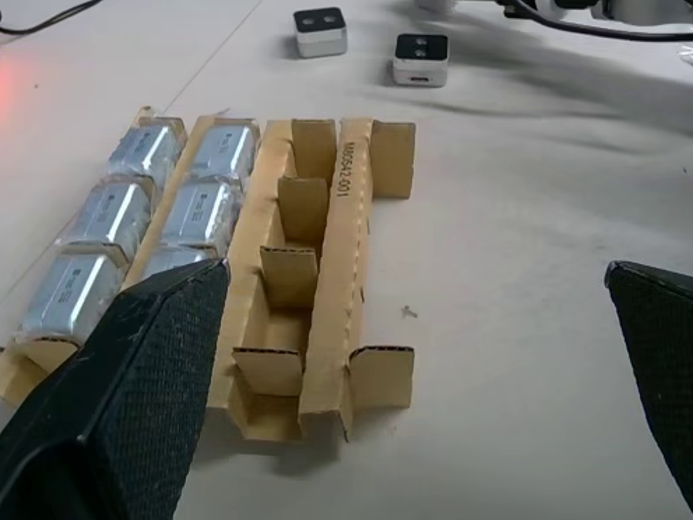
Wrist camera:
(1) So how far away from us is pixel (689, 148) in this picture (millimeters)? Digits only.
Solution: 347
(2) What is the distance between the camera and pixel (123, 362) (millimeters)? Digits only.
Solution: 66
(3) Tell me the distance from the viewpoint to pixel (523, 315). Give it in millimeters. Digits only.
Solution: 268
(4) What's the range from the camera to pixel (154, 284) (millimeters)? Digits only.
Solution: 84
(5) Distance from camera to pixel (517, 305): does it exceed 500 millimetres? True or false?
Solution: False.
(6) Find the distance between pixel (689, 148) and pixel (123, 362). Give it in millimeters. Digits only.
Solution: 385
